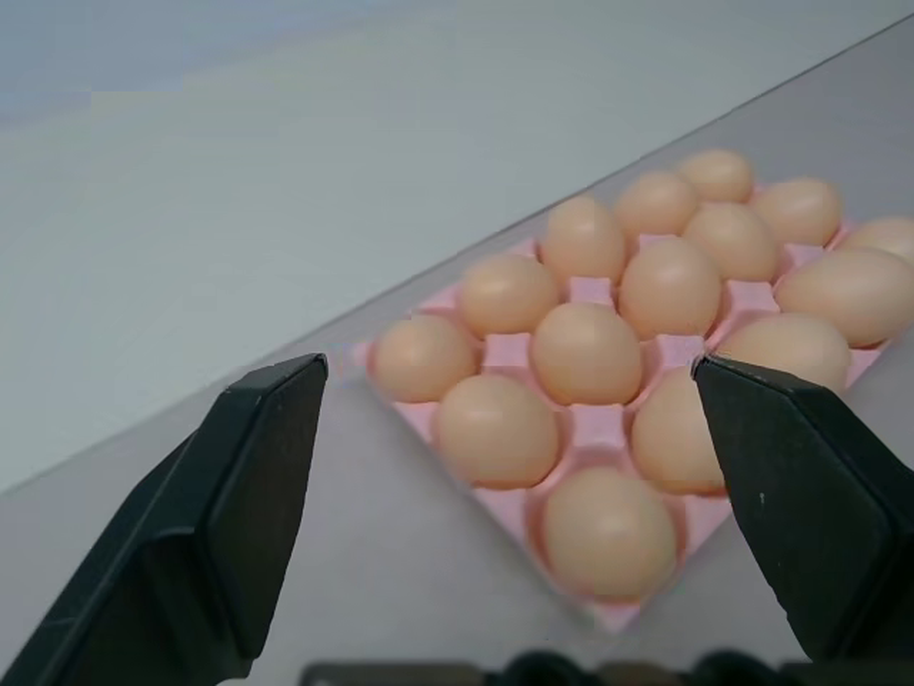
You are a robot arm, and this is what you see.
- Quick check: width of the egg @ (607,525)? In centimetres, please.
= 3.8
